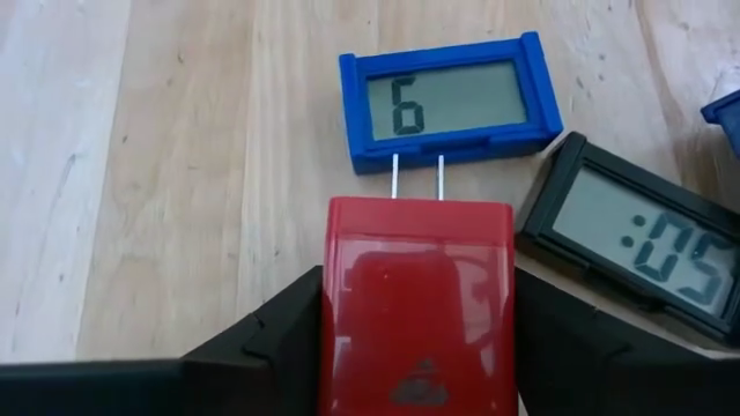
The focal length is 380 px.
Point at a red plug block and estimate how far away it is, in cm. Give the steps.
Location: (419, 306)
Edges: (322, 306), (513, 306)
Apparent span = 513 - 322 = 191 px
Actual span ≈ 4.3 cm
Depth = focal length * actual span / apparent span = 380 * 4.3 / 191 = 8.6 cm
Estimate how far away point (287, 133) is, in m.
0.124
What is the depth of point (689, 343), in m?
0.102
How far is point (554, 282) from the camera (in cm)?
10.9
